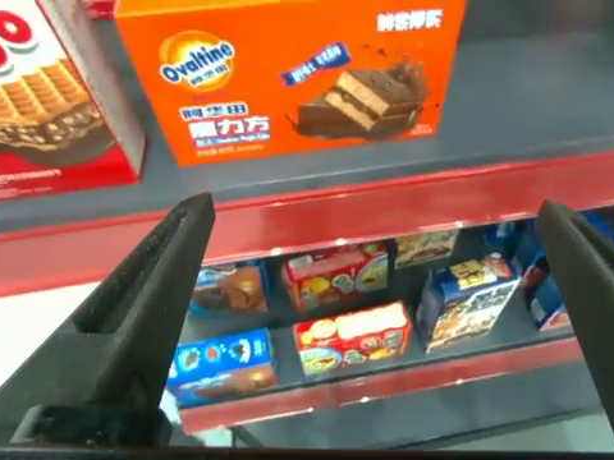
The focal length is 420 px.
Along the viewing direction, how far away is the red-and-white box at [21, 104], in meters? 0.240
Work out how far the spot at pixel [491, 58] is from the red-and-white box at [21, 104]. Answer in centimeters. 36.0
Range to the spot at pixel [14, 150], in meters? 0.268
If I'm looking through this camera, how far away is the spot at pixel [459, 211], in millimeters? 309
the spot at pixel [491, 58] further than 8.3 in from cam Yep
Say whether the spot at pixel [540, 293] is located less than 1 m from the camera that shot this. Yep
